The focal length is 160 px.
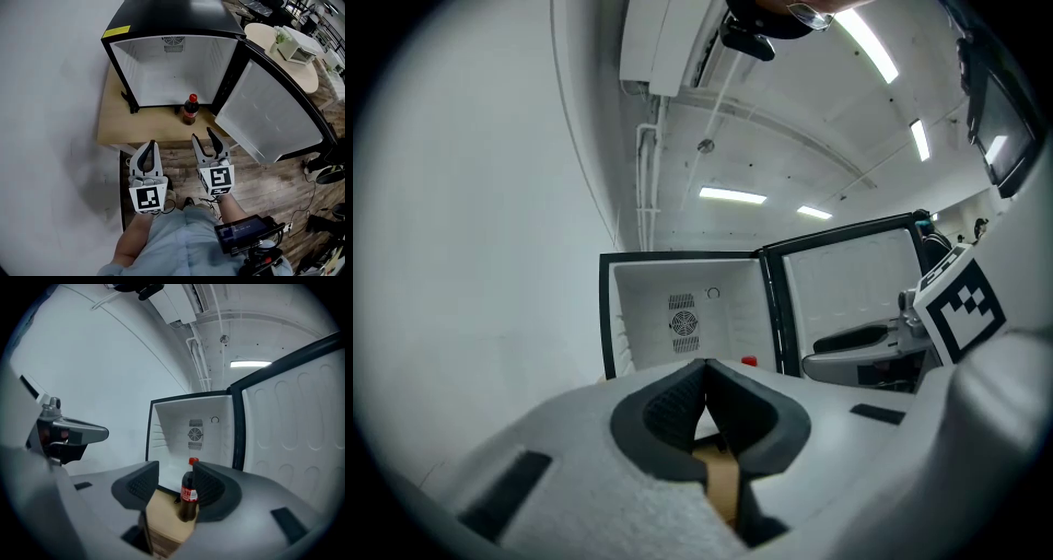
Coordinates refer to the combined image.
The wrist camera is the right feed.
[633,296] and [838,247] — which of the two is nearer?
[838,247]

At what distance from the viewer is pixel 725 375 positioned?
83 millimetres

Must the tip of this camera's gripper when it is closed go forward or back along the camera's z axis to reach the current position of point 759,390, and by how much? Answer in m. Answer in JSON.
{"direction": "back", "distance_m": 0.045}

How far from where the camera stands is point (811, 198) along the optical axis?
377.8 cm

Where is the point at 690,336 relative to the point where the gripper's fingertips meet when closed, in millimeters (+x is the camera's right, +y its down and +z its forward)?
(-55, 146, 442)

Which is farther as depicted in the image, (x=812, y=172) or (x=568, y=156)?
(x=812, y=172)

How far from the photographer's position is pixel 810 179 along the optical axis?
10.222 ft

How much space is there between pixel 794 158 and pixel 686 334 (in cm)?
375.6

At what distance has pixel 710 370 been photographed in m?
0.095

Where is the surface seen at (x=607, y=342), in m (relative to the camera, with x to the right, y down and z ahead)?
(-0.194, 0.128, 0.291)

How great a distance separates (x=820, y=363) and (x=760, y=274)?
321 mm

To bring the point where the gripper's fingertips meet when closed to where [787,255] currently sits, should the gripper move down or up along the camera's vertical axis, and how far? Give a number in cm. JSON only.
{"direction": "up", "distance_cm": 10.9}

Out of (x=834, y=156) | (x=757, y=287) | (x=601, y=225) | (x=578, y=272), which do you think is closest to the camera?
(x=757, y=287)

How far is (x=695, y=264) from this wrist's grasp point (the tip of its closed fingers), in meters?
0.303

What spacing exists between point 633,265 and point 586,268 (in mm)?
1145

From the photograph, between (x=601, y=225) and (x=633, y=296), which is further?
(x=601, y=225)

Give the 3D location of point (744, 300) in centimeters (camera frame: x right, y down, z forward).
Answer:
(12.5, 6.6, 50.3)

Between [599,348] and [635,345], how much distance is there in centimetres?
113.3

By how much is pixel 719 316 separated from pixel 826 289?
0.366 meters

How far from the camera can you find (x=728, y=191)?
2481mm

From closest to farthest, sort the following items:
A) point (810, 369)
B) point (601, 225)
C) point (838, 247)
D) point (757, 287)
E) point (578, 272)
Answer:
point (810, 369)
point (838, 247)
point (757, 287)
point (578, 272)
point (601, 225)

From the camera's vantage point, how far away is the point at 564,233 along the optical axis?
79.0cm

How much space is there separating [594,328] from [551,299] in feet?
2.250

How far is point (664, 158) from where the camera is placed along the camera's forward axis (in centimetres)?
249.1

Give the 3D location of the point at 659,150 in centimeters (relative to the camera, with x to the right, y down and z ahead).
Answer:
(-51.6, -146.9, 156.9)

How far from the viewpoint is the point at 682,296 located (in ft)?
1.879

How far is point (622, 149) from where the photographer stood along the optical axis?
6.623 ft
